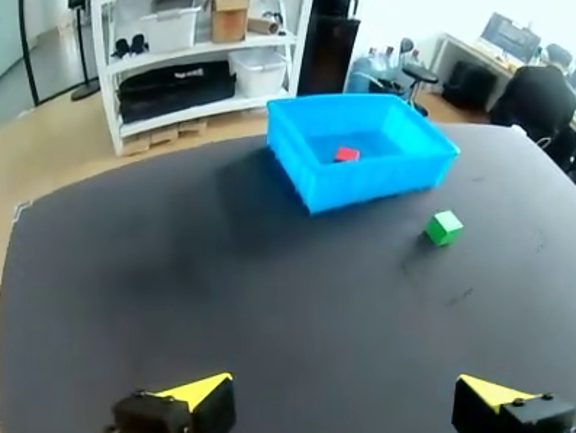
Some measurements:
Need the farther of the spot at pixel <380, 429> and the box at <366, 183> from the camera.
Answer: The box at <366, 183>.
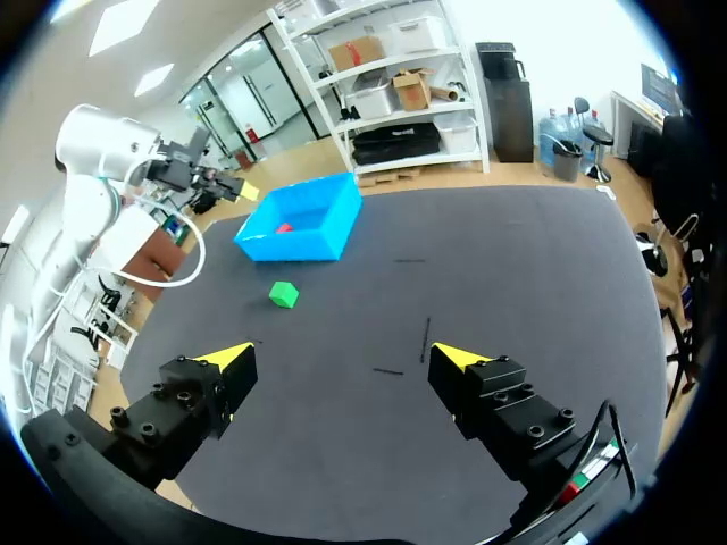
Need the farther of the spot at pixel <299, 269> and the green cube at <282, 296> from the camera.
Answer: The spot at pixel <299, 269>.
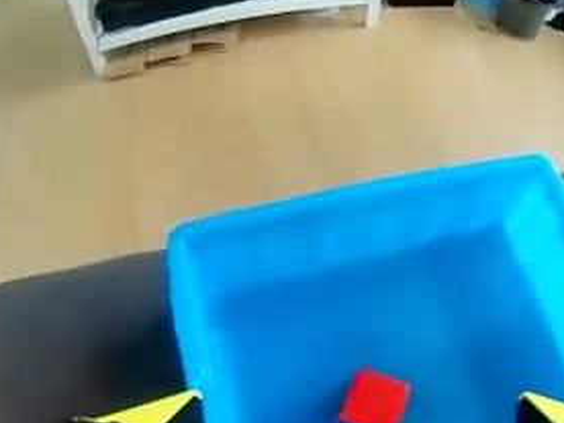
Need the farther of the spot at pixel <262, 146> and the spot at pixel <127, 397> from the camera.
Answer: The spot at pixel <262, 146>.
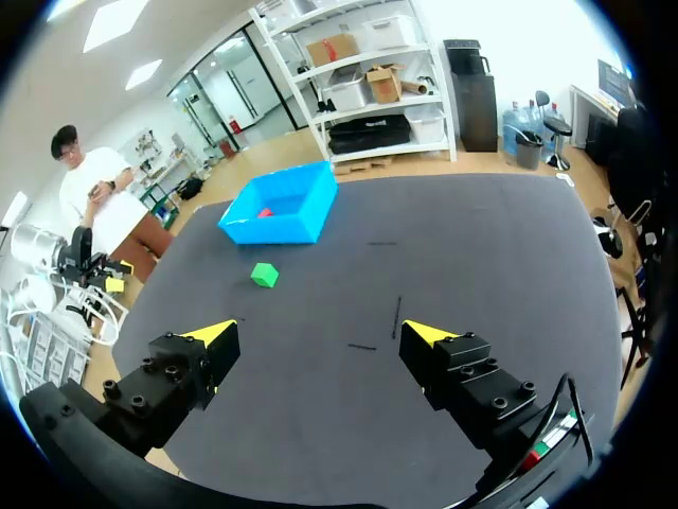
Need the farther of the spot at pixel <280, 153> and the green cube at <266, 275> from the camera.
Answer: The spot at pixel <280, 153>.
